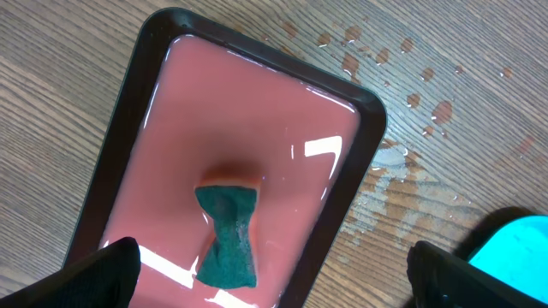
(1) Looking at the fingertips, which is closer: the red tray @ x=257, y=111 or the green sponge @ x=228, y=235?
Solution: the green sponge
